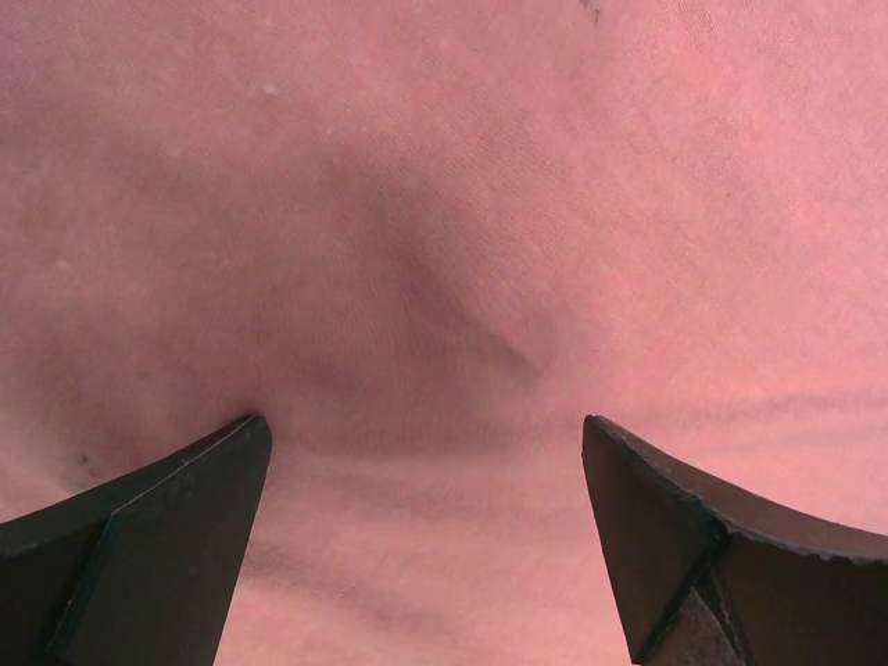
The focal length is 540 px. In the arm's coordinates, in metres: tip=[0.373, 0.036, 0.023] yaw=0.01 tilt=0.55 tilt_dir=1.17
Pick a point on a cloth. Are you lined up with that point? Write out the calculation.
Cloth: at (430, 232)
Going straight down, the gripper lands at: (413, 403)
Error right in the image ~ 0.006 m
Error up in the image ~ 0.051 m
Image right, in the arm's axes = (cos(yaw), sin(yaw)) = (cos(0.01), sin(0.01)) = (1.000, 0.010)
Image up, in the arm's axes = (-sin(yaw), cos(yaw)) = (-0.010, 1.000)
Move = error right * image right + error up * image up = 0.006 * (1.000, 0.010) + 0.051 * (-0.010, 1.000) = (0.005, 0.051) m
Goal = tip + move = (0.373, 0.036) + (0.005, 0.051) = (0.378, 0.087) m
Length of the move = sqrt(0.005**2 + 0.051**2) = 0.051 m
Lined up (within 0.02 m)? 0.051 >= 0.02, so no
